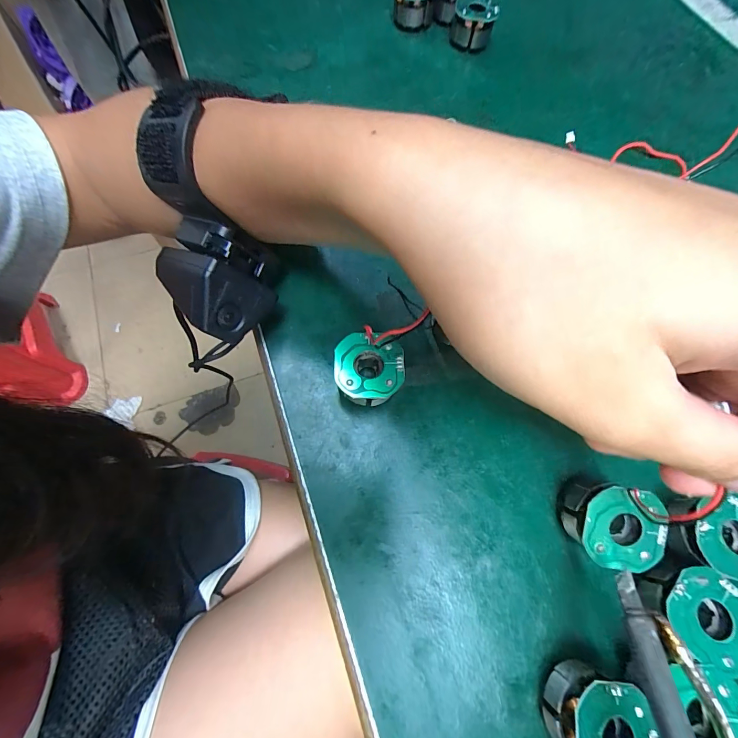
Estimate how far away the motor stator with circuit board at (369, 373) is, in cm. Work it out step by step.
Edge pixels: (364, 331), (364, 406)
Real size ≈ 3.4 cm
Size in pixels = 406 - 331 = 75 px
Focal length ≈ 360 px
Depth = focal length × real size / size in pixels = 360 × 3.4 / 75 = 16.3 cm
